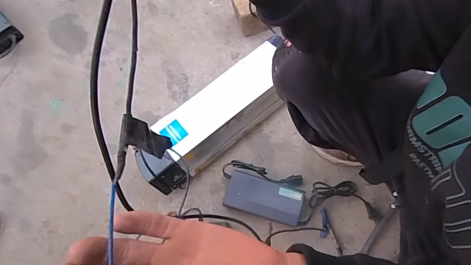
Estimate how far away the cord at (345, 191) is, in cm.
75.5
